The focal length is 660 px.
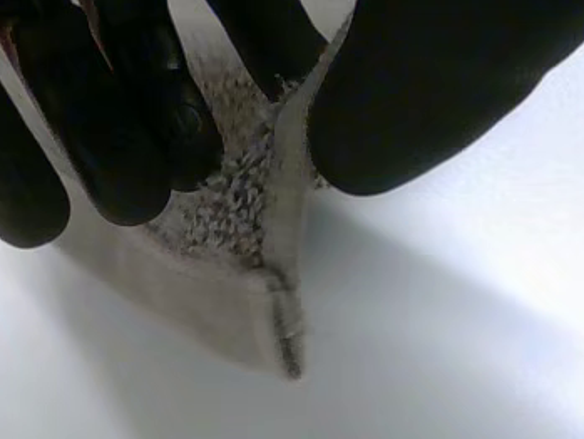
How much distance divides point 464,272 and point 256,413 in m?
0.06

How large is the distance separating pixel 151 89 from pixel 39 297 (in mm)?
81

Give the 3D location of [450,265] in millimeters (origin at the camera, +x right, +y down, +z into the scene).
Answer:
(39, 12, 171)

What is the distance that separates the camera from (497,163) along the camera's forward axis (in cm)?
18.6

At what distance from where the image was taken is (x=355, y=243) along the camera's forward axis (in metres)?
0.18

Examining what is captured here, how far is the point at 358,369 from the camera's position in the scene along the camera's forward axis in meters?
0.16

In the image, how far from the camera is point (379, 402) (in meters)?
0.16

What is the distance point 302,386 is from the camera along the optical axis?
162 millimetres

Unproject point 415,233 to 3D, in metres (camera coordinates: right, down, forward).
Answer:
(0.032, 0.004, 0.177)

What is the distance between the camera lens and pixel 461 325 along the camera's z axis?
0.16m

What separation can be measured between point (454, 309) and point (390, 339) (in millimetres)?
17

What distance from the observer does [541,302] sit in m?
0.17

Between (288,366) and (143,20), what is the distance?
9.0 cm

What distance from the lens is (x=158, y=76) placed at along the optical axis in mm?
140

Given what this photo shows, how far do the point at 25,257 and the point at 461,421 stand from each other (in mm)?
130

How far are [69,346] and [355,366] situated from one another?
0.257ft

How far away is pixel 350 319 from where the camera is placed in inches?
6.59

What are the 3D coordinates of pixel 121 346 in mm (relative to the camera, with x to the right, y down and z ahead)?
(-46, 34, 174)
